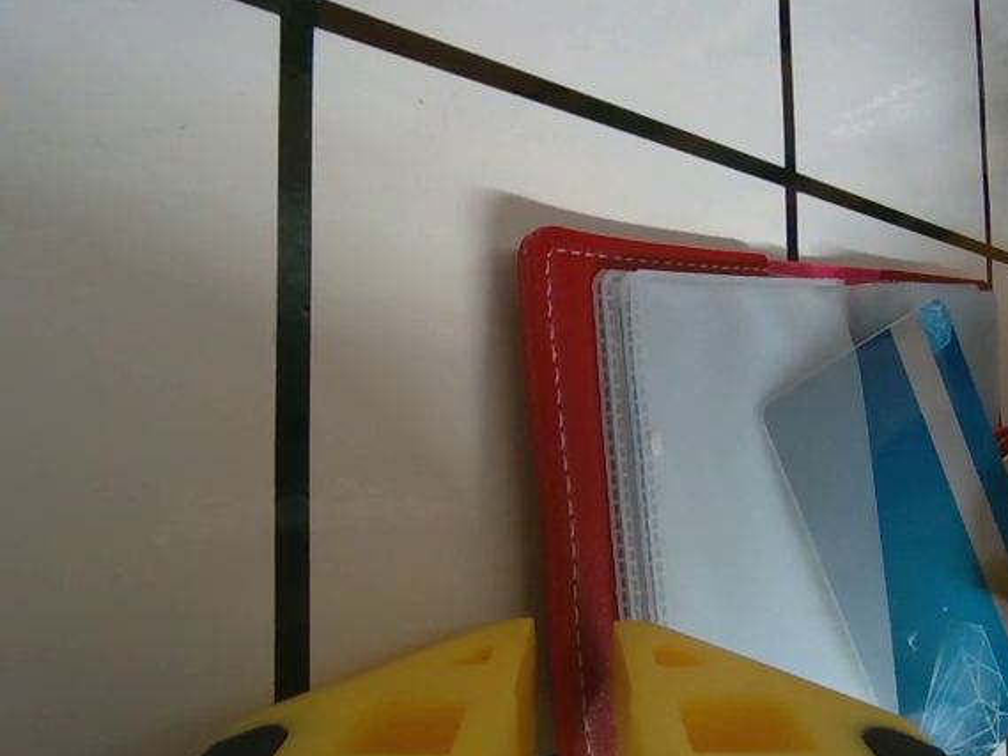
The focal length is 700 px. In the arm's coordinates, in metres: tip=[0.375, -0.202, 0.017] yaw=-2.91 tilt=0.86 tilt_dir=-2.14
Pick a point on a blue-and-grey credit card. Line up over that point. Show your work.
Blue-and-grey credit card: pixel (904, 500)
Going straight down, the gripper lands at: (571, 651)
Gap right in the picture ≈ 0.072 m
Gap up in the picture ≈ 0.018 m
Picture right, in the arm's axes = (cos(yaw), sin(yaw)) = (cos(-2.91), sin(-2.91)) = (-0.973, -0.230)
Picture up, in the arm's axes = (-sin(yaw), cos(yaw)) = (0.230, -0.973)
Move = gap right × picture right + gap up × picture up = 0.072 × (-0.973, -0.230) + 0.018 × (0.230, -0.973) = (-0.066, -0.034) m
New position = tip + move = (0.375, -0.202) + (-0.066, -0.034) = (0.309, -0.236) m
Length of the move = √((-0.066)² + (-0.034)²) = 0.074 m
Already lined up (within 0.02 m)? 0.074 ≥ 0.02, so no
